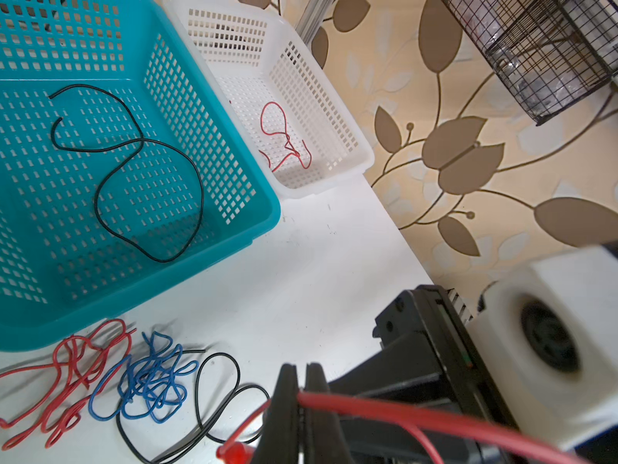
<question>Need depth of the point at (132, 434) from the camera. [inches]</question>
<answer>In camera coordinates, the point at (132, 434) has a depth of 9.6 inches.</answer>
<question>Is the point at (337, 36) farther from the camera than the point at (307, 220)? Answer yes or no.</question>
<answer>Yes</answer>
<question>Estimate the true distance between the point at (307, 220) and the point at (78, 41). [inches]</question>
<answer>Measured in 3D, the distance from the point at (307, 220) to the point at (78, 41) is 15.4 inches.</answer>
<question>What distance separates the point at (78, 41) from the camera, in inches?</question>
<answer>The range from the camera to the point at (78, 41) is 12.6 inches.</answer>
<question>If I'm looking through this camera, how far away is the point at (151, 145), in inches?</question>
<answer>The range from the camera to the point at (151, 145) is 14.5 inches.</answer>
<question>Estimate the distance that separates the point at (151, 145) and the point at (245, 368). [inches]</question>
<answer>A straight line from the point at (151, 145) to the point at (245, 368) would be 12.5 inches long.</answer>
<question>Say the depth of the point at (97, 144). [inches]</question>
<answer>The camera sees the point at (97, 144) at a depth of 12.9 inches.</answer>
<question>Can you tell how far the point at (245, 368) is from the camera, in inches?</question>
<answer>Measured from the camera, the point at (245, 368) is 12.7 inches away.</answer>
